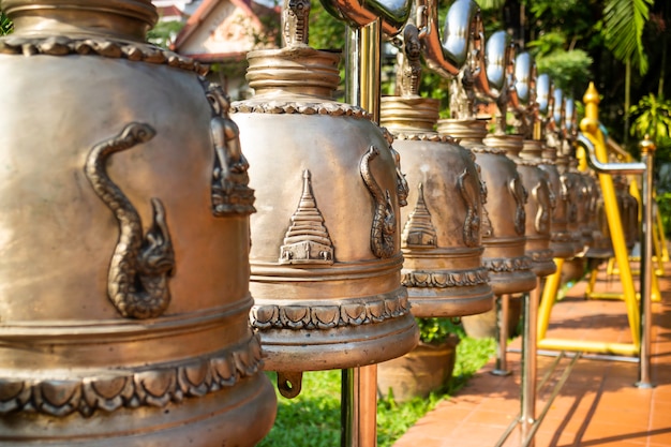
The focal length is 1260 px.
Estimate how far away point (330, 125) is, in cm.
193.3
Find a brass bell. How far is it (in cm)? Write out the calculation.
Location: (436, 202)
Endpoints: (406, 26), (458, 315)
Apparent span = √((458 - 406)² + (315 - 26)²) = 294 px
True span ≈ 54.9 cm
Distance = focal length × true span / apparent span = 1260 × 54.9 / 294 = 235.3 cm
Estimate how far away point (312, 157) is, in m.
1.910
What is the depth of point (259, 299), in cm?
192.0
